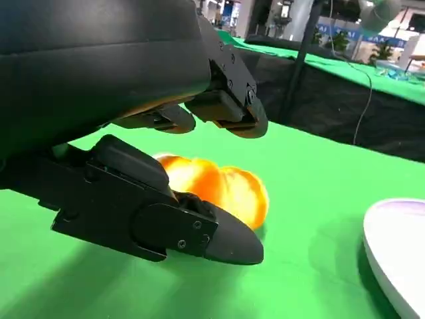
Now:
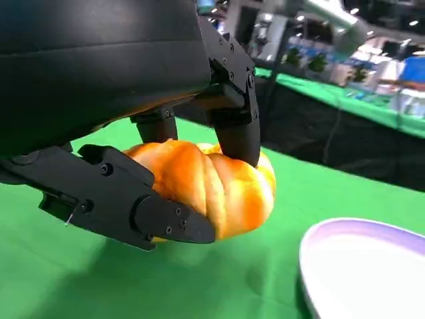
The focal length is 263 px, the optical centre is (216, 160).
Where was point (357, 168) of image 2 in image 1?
[389, 150]
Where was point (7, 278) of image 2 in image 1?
[87, 254]
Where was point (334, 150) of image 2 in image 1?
[364, 132]
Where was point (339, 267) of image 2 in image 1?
[399, 247]
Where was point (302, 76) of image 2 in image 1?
[329, 55]
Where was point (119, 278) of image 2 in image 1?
[188, 256]
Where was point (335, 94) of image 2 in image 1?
[365, 73]
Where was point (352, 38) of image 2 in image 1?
[382, 13]
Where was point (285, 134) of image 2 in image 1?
[312, 117]
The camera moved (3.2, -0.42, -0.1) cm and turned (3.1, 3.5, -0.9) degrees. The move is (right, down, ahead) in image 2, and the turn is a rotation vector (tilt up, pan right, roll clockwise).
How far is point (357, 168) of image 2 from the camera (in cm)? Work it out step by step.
In image 1: (389, 150)
Lens distortion: small
Without the rotation = (389, 150) rotated by (-3.1, -3.5, 0.9) degrees = (367, 167)
Shift in x = 367 - 357 = 10 px
Pixels from centre = 367 - 216 = 151 px
Depth = (focal length × move right - pixels from centre × move ahead) / shift = (263 × 3.2 - 151 × (-0.1)) / 10 = (841.6 - (-15.1)) / 10 = 856.7 / 10 = 85.7 cm
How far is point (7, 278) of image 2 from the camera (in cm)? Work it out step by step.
In image 1: (87, 254)
Lens distortion: small
Without the rotation = (87, 254) rotated by (-3.1, -3.5, 0.9) degrees = (62, 272)
Shift in x = 62 - 7 = 55 px
Pixels from centre = 62 - 216 = -154 px
Depth = (focal length × move right - pixels from centre × move ahead) / shift = (263 × 3.2 - (-154) × (-0.1)) / 55 = (841.6 - 15.4) / 55 = 826.2 / 55 = 15.0 cm
